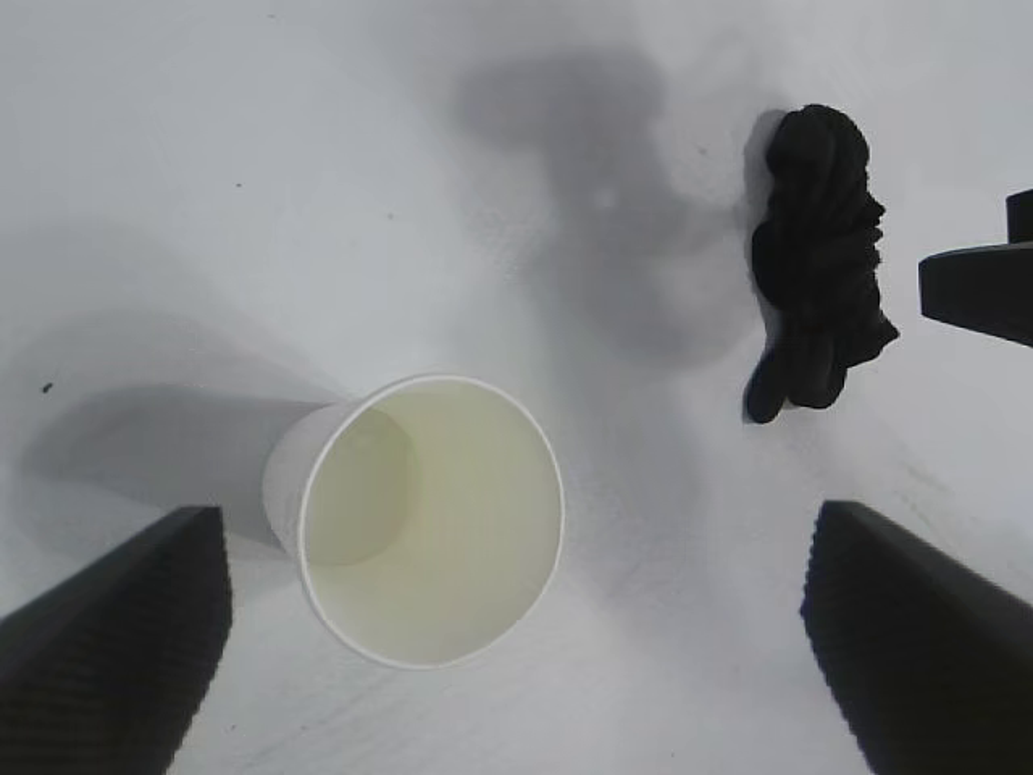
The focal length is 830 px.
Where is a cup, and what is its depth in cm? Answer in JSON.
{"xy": [414, 501], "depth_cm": 26.8}
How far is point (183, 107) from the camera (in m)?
0.23
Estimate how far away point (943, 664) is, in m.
0.09
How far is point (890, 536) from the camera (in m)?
0.11
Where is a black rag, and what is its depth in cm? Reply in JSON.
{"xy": [815, 257], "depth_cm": 33.4}
